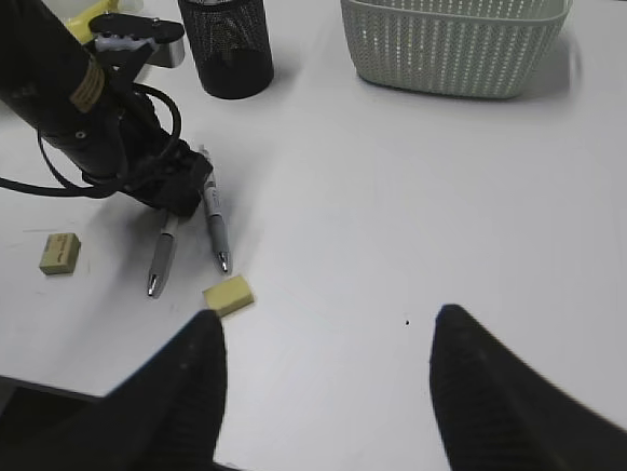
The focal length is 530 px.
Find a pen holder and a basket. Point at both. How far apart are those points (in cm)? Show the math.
Pen holder: pixel (227, 29), depth ≈ 45.8 cm
Basket: pixel (449, 48), depth ≈ 45.0 cm
Gap in the image plane ≈ 19.0 cm
Depth gap = 45.8 - 45.0 = 0.8 cm
Straight-line distance = √(gap in the image plane² + depth gap²) = √(19.0² + 0.8²) = 19.0 cm
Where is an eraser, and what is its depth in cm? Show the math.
Pixel: (229, 296)
Edge pixels: (208, 306), (248, 287)
Span in the image = √((248 - 208)² + (306 - 287)²) = 44 px
True span ≈ 2.9 cm
Distance from the camera = focal length × true span / span in the image = 530 × 2.9 / 44 = 34.9 cm
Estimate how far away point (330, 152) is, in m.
0.46
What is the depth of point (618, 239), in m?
0.39
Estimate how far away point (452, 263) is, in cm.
38.2
